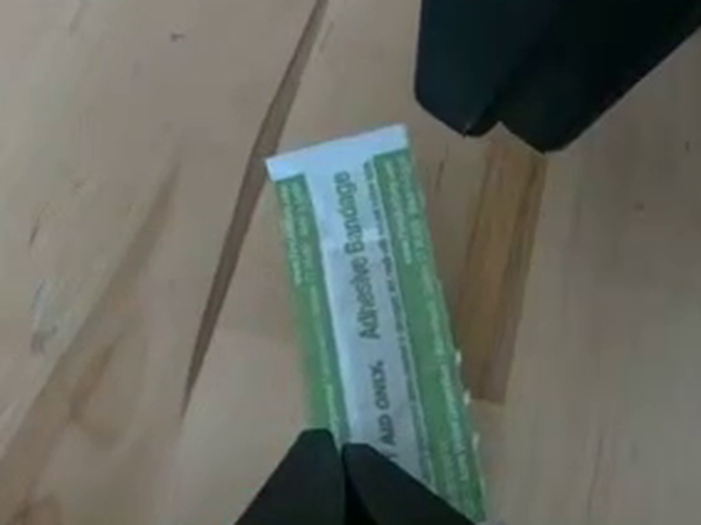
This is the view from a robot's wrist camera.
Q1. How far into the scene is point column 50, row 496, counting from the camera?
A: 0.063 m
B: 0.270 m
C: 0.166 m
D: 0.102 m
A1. D

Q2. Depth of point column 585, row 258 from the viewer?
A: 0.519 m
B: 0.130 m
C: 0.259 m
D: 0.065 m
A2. B

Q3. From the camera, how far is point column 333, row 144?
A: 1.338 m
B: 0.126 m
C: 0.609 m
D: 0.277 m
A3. B

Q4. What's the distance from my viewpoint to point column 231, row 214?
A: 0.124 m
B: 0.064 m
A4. A

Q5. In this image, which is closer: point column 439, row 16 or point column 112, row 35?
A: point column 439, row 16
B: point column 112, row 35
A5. A

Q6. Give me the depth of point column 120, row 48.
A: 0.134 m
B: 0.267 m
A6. A

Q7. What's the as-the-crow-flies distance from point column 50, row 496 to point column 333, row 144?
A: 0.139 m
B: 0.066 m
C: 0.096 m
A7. B

